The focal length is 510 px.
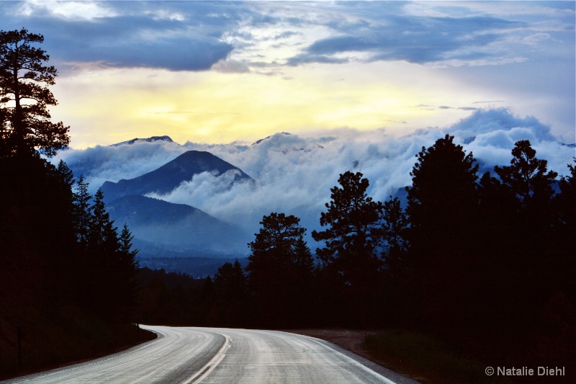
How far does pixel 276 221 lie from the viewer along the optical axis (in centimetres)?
7956

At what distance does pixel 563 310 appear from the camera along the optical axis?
33.8 m

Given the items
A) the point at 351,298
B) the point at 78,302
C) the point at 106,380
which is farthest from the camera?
the point at 351,298

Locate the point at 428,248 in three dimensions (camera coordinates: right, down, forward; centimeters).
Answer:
(1151, 465, 4169)

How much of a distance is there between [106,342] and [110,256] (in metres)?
22.1

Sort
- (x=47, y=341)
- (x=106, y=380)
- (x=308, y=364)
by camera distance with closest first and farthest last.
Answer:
(x=106, y=380), (x=308, y=364), (x=47, y=341)

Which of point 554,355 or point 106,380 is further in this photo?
point 554,355

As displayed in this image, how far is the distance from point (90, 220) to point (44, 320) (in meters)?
45.0

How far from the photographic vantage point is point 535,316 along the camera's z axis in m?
35.5

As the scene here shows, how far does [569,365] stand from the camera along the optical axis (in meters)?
33.0

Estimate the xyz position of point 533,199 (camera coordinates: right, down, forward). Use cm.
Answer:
(1874, 61, 3897)

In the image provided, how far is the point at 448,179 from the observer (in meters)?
46.6

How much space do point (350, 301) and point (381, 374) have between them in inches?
1738

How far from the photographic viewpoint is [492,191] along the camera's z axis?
41188mm

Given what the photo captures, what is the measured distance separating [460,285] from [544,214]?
30.6 feet

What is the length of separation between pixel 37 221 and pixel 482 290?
33047mm

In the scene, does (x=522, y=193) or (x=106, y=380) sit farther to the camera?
(x=522, y=193)

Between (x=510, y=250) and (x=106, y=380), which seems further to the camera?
(x=510, y=250)

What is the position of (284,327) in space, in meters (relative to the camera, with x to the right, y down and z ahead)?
(-0.50, 16.97, 63.91)

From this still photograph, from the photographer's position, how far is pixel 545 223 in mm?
38594

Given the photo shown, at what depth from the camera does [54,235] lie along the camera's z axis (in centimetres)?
4062

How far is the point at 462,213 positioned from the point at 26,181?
31.0 m

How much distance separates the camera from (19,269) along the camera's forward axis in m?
32.3
